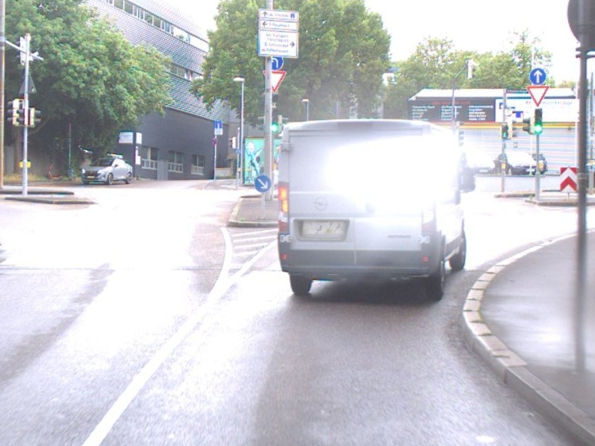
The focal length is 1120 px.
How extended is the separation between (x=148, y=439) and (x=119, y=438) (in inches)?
7.2

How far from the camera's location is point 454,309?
44.4 ft

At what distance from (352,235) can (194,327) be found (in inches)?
110

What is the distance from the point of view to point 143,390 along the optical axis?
8601 millimetres

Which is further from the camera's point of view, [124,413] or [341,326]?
[341,326]

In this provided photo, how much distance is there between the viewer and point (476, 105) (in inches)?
3130

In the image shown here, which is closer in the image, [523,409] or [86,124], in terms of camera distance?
[523,409]

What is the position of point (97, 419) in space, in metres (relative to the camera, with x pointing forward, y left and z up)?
(7.42, 1.32, -1.24)

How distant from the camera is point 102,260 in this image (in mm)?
19051

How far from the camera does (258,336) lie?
11313 millimetres

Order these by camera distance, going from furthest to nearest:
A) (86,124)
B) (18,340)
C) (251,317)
(86,124) > (251,317) > (18,340)

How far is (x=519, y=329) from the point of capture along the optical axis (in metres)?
10.9

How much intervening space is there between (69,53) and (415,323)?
5676 centimetres

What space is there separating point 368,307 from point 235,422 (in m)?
6.37

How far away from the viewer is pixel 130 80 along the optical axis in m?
72.0

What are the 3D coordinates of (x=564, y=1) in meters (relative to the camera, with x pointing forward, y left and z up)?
(8.80, -2.10, 1.66)

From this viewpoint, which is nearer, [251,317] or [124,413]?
[124,413]

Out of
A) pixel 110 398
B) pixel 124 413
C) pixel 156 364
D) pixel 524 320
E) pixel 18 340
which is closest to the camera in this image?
pixel 124 413

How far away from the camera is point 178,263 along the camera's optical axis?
18577mm

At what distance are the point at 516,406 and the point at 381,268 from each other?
556 cm

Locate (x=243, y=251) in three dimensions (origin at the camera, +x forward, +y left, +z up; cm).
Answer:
(2032, 97, -50)

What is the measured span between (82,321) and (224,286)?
147 inches

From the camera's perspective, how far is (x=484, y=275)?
15.8 meters
